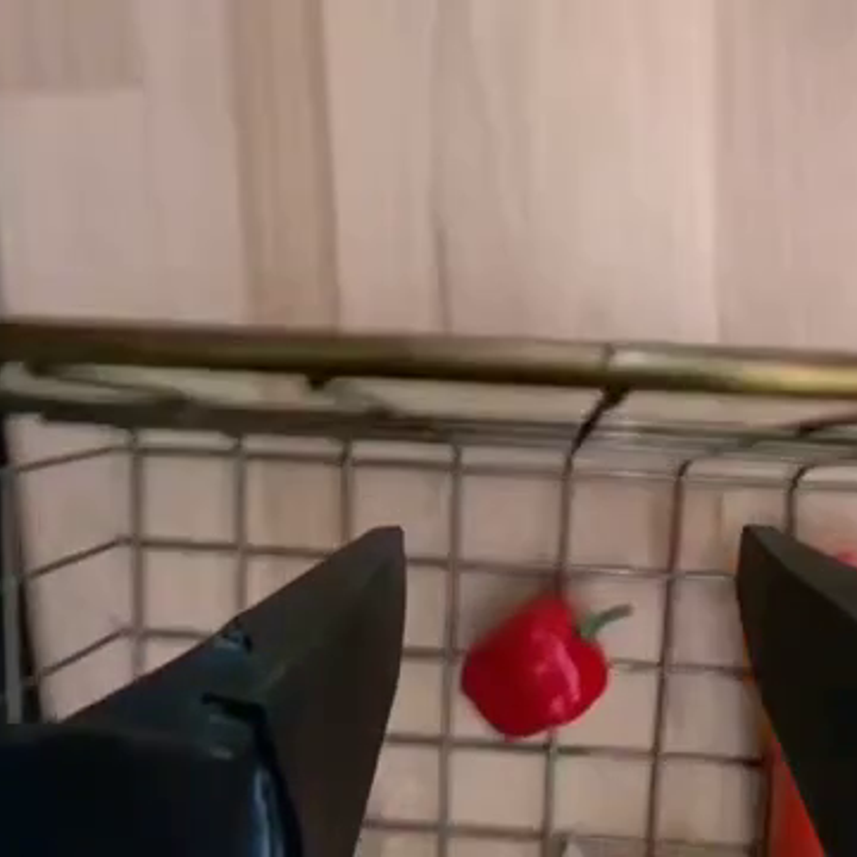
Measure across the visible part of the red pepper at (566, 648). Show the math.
Physical span ≈ 4.6 cm
Endpoints: (482, 716), (618, 607)
Span in pixels = √((618 - 482)² + (716 - 607)²) = 174 px
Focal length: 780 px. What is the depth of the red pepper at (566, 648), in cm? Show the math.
Depth = focal length · physical span / span in pixels = 780 · 4.6 / 174 = 20.6 cm
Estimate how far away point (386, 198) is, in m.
0.200
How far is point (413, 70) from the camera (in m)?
0.195
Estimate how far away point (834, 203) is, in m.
0.192
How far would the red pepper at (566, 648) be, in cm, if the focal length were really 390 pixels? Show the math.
Depth = focal length · physical span / span in pixels = 390 · 4.6 / 174 = 10.3 cm
